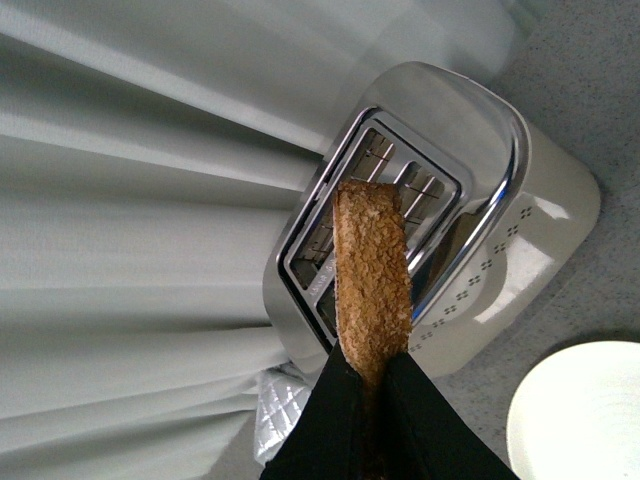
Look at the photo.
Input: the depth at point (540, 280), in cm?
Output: The camera is 32.4 centimetres from point (540, 280).
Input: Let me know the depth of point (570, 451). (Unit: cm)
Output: Around 32.9 centimetres.
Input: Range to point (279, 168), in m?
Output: 0.387 metres or so.
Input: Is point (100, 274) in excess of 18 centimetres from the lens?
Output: yes
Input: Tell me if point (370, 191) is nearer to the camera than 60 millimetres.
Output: no
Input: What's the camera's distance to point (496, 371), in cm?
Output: About 38.4 centimetres from the camera.
